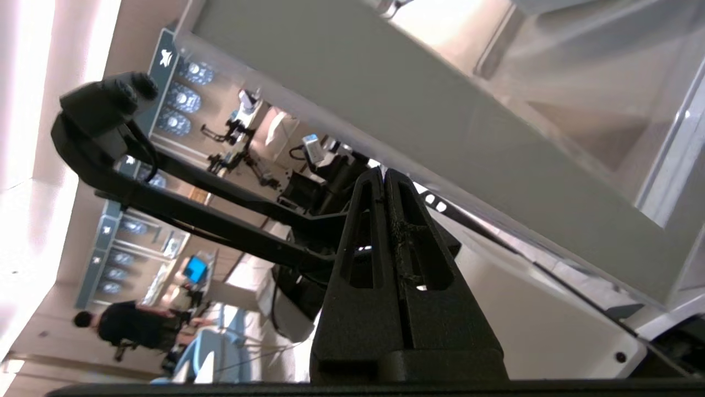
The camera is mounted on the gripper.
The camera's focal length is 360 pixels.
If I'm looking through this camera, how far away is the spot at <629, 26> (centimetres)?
50.7 cm.
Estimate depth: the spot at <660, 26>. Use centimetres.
46.9 cm.
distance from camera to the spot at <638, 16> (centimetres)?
50.0 cm.
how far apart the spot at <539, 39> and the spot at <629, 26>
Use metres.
0.176 m.
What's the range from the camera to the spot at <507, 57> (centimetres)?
73.0 cm.
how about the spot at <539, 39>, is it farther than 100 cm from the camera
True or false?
False.
